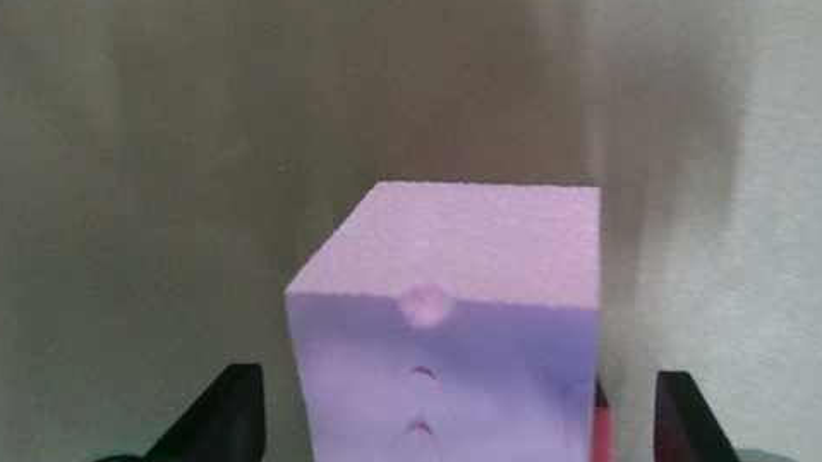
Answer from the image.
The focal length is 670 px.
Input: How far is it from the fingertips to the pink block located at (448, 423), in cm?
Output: 3.7
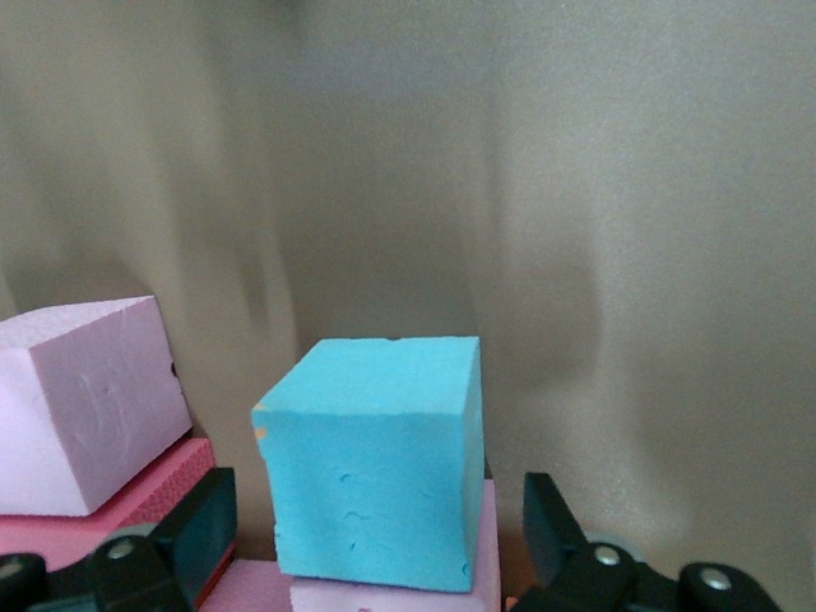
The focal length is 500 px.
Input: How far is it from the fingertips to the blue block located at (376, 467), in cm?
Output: 3.4
